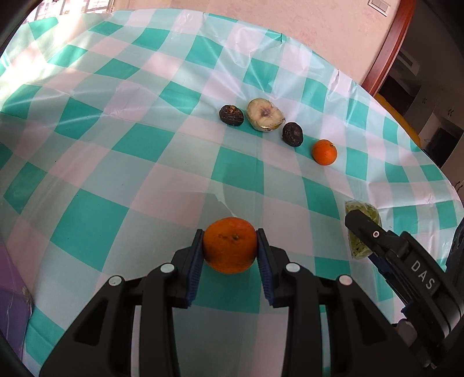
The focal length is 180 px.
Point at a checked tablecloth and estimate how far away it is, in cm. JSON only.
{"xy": [144, 173], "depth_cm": 15.3}
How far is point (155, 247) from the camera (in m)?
0.12
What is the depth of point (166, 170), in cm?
16.4
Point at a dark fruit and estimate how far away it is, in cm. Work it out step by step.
Location: (231, 114)
Edge pixels: (218, 112), (244, 118)
Span in pixels = √((244 − 218)² + (118 − 112)²) = 27 px
True span ≈ 3.9 cm
Depth = focal length × true span ÷ span in pixels = 180 × 3.9 ÷ 27 = 26.0 cm
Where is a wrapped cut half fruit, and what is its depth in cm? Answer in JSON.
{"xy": [264, 114], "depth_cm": 26.1}
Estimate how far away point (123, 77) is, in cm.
17.9
